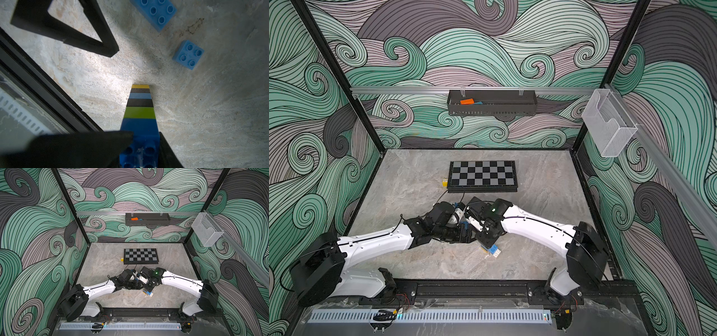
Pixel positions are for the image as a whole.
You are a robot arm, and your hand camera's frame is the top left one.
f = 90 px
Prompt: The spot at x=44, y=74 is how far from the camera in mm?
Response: 180 mm

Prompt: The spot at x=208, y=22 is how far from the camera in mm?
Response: 146 mm

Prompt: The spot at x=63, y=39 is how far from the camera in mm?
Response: 77 mm

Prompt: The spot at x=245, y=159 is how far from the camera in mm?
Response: 239 mm

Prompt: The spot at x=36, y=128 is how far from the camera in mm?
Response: 212 mm

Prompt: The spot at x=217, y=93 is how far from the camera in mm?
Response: 183 mm

